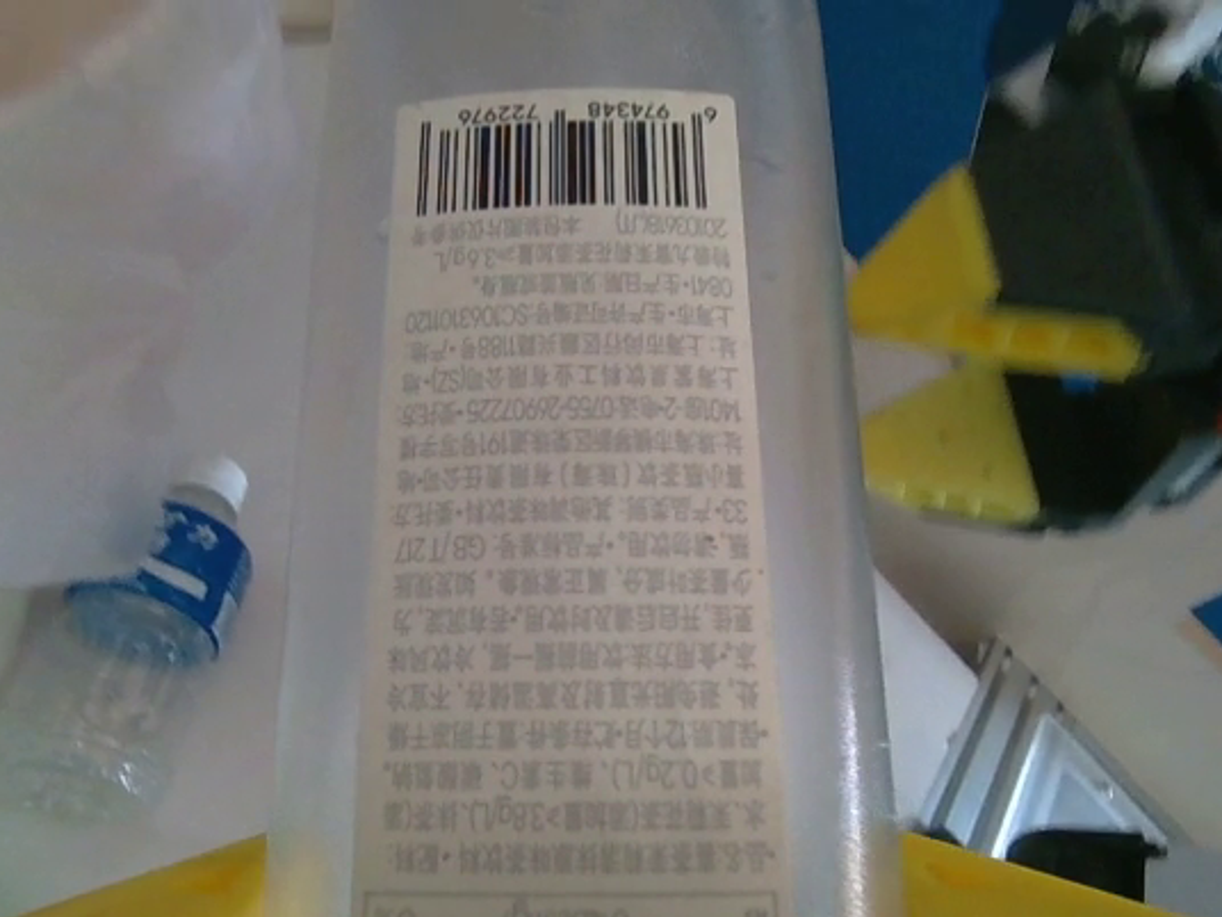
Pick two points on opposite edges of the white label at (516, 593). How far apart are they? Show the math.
Real size ≈ 3.2 cm
Opposite edges: (372, 593), (767, 593)
Apparent size = 767 − 372 = 395 px
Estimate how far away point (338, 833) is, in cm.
6.9
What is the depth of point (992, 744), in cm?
64.6
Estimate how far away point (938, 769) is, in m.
0.603
